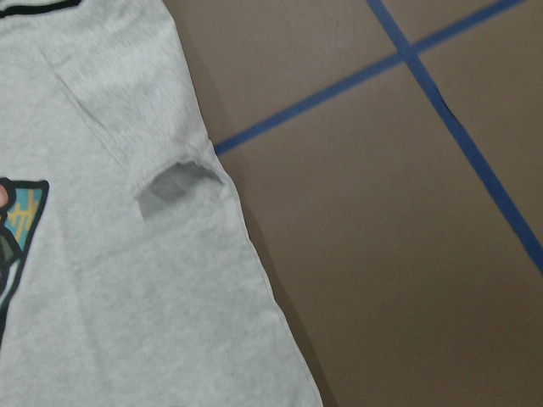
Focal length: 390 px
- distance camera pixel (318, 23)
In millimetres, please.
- 323 millimetres
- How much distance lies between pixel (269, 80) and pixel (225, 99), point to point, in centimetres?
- 3.9 centimetres
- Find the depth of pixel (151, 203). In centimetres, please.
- 31.5 centimetres
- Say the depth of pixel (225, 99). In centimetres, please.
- 32.4 centimetres
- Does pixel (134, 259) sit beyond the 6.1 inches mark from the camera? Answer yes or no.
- yes
